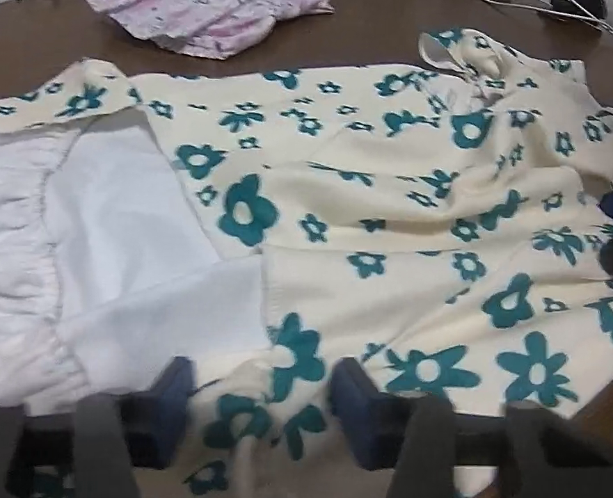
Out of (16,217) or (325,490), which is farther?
(16,217)

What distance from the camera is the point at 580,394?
166 mm

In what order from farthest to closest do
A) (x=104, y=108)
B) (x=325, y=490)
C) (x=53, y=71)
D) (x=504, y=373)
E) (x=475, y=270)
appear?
(x=53, y=71) > (x=104, y=108) > (x=475, y=270) > (x=504, y=373) > (x=325, y=490)

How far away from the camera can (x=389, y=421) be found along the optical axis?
0.342 ft

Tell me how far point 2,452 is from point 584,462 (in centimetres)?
9.8

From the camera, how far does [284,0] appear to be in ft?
1.44

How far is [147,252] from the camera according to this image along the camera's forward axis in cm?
20.1

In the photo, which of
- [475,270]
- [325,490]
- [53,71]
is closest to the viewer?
[325,490]

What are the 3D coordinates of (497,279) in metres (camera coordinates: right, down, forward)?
(0.077, 0.012, 0.199)

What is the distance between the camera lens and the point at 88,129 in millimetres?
265

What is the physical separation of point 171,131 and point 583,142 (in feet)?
0.75

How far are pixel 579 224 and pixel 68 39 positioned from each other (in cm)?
43.7

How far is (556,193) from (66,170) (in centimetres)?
24.6

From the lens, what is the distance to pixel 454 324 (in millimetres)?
180

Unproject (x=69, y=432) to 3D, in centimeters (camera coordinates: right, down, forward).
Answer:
(-4.4, 3.5, 8.6)

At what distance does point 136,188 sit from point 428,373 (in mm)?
153

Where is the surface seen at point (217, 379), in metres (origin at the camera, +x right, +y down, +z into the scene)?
(-0.026, 0.039, 0.148)

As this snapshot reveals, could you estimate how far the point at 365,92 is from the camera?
307 millimetres

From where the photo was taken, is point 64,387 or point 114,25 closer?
point 64,387

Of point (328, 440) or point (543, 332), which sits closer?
point (328, 440)

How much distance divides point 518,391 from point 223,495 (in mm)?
103

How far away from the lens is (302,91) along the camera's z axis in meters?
0.30

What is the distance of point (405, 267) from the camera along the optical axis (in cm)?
19.6
